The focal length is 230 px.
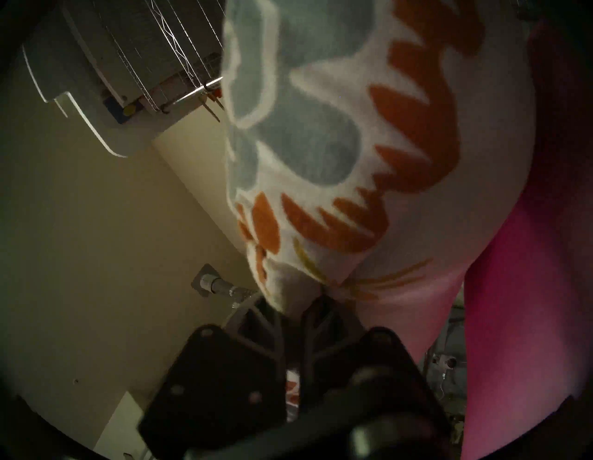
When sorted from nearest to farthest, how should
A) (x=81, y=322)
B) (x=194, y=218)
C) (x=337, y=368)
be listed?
(x=337, y=368), (x=81, y=322), (x=194, y=218)

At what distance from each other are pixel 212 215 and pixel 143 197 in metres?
0.664

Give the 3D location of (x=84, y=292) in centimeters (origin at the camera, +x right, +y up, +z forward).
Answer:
(-153.0, -46.8, 137.4)

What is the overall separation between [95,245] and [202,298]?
44.64 inches

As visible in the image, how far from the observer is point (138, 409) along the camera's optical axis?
143.7cm

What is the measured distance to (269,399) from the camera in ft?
0.178

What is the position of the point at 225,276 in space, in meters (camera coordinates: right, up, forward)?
(-0.779, -0.541, 2.499)

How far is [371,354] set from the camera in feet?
0.215

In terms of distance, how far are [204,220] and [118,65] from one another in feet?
5.880

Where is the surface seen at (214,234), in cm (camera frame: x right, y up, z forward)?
(-84.4, -6.7, 234.4)

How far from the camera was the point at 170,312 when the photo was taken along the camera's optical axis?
1.974 metres

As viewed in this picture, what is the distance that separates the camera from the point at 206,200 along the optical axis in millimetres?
2056

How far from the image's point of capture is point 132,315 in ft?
5.514

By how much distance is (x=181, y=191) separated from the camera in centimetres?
200.0

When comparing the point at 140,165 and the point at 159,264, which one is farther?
the point at 159,264

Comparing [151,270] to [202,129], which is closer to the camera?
[202,129]

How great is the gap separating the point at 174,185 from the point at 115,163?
52.2 centimetres

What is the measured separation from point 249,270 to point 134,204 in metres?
1.544

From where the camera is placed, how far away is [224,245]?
96.82 inches

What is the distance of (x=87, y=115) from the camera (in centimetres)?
52.9

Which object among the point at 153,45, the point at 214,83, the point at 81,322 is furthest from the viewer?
the point at 81,322

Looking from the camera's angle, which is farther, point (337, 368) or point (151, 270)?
point (151, 270)

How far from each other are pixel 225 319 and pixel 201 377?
9.166 ft
